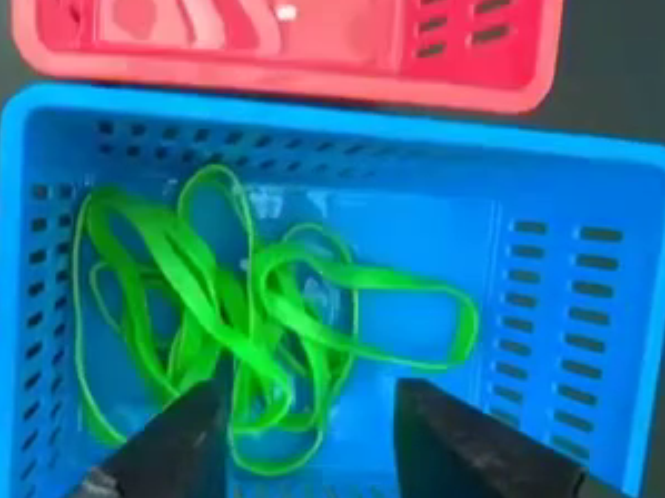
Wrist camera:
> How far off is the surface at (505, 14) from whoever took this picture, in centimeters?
17.7 centimeters.
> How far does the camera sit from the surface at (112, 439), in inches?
7.6 inches.
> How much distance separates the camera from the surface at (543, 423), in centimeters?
20.8 centimeters.
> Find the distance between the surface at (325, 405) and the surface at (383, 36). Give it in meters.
0.106 meters.
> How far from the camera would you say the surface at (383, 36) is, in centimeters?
21.1 centimeters.
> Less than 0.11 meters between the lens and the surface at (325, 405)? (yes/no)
No.
